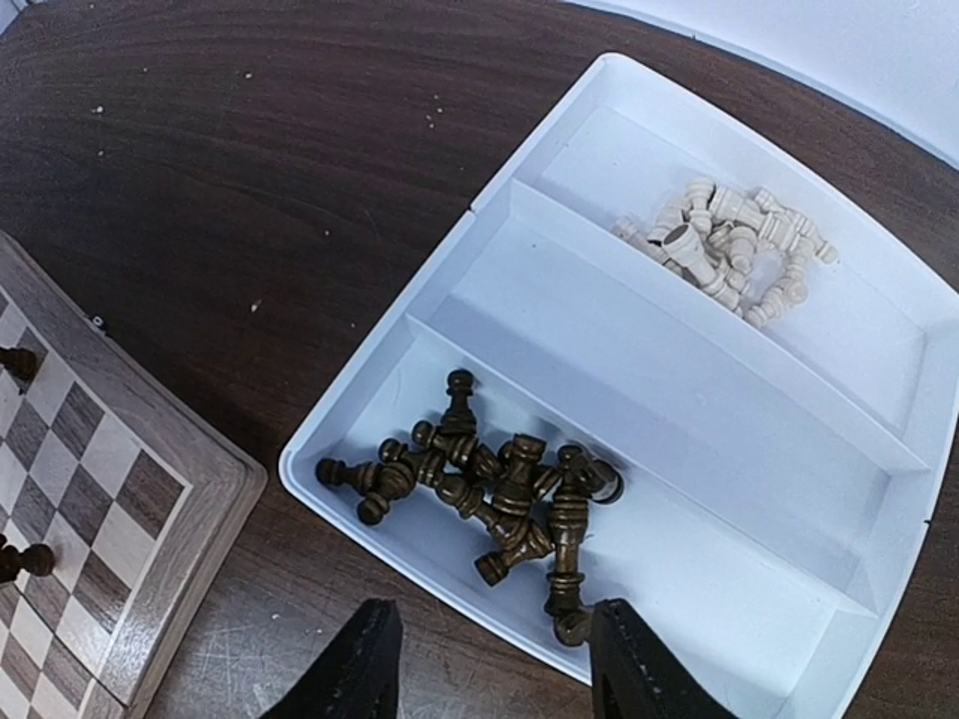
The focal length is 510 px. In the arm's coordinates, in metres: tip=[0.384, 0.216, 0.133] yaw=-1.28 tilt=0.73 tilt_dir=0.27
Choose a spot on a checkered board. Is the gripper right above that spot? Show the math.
Checkered board: pixel (87, 490)
Spot straight below the gripper: (491, 572)
Gap right in the image ~ -0.194 m
Gap up in the image ~ 0.022 m
Image right, in the arm's axes = (cos(yaw), sin(yaw)) = (cos(-1.28), sin(-1.28)) = (0.287, -0.958)
Image up, in the arm's axes = (-sin(yaw), cos(yaw)) = (0.958, 0.287)
Move = gap right * image right + gap up * image up = -0.194 * (0.287, -0.958) + 0.022 * (0.958, 0.287) = (-0.035, 0.192) m
New position = tip + move = (0.384, 0.216) + (-0.035, 0.192) = (0.349, 0.408) m
Length of the move = sqrt((-0.035)**2 + 0.192**2) = 0.195 m
Lined up (within 0.02 m)? 0.195 >= 0.02, so no
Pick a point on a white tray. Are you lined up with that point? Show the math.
White tray: pixel (781, 453)
Spot straight below the gripper: (491, 572)
Gap right in the image ~ 0.144 m
Gap up in the image ~ 0.044 m
Image right, in the arm's axes = (cos(yaw), sin(yaw)) = (cos(-1.28), sin(-1.28)) = (0.287, -0.958)
Image up, in the arm's axes = (-sin(yaw), cos(yaw)) = (0.958, 0.287)
Move = gap right * image right + gap up * image up = 0.144 * (0.287, -0.958) + 0.044 * (0.958, 0.287) = (0.083, -0.125) m
New position = tip + move = (0.384, 0.216) + (0.083, -0.125) = (0.467, 0.091) m
Length of the move = sqrt(0.083**2 + (-0.125)**2) = 0.150 m
Lined up (within 0.02 m)? 0.150 >= 0.02, so no
